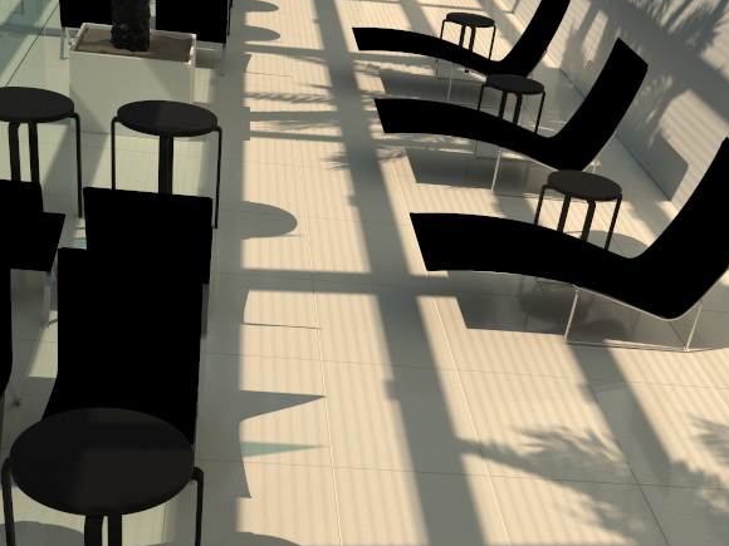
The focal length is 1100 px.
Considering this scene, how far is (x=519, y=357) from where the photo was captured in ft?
22.8

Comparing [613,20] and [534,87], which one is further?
[613,20]

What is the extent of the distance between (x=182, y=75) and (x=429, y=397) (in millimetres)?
4461

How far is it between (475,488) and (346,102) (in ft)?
21.9

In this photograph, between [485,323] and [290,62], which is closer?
[485,323]

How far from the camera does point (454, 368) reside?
22.0ft

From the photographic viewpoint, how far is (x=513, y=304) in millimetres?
7659

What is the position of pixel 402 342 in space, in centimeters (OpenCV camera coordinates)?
(24, 43, 694)

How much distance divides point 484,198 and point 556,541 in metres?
4.70

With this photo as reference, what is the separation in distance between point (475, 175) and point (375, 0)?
682 cm

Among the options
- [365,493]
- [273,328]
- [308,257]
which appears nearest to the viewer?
[365,493]

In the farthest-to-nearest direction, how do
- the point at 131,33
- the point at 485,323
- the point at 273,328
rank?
the point at 131,33, the point at 485,323, the point at 273,328

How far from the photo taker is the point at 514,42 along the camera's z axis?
49.1ft

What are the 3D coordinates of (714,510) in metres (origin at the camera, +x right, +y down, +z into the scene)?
(1.83, 1.22, 5.62)

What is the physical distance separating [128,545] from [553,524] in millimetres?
2080

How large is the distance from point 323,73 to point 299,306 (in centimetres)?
572

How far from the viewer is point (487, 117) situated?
1016 cm

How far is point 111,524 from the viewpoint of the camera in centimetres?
462

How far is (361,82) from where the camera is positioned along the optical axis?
1231 cm

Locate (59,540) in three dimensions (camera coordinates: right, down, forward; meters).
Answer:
(-1.36, 1.17, 4.74)

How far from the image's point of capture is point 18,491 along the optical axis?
5034 mm

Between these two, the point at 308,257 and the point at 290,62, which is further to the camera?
the point at 290,62

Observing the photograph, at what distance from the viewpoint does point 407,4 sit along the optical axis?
16.2 metres
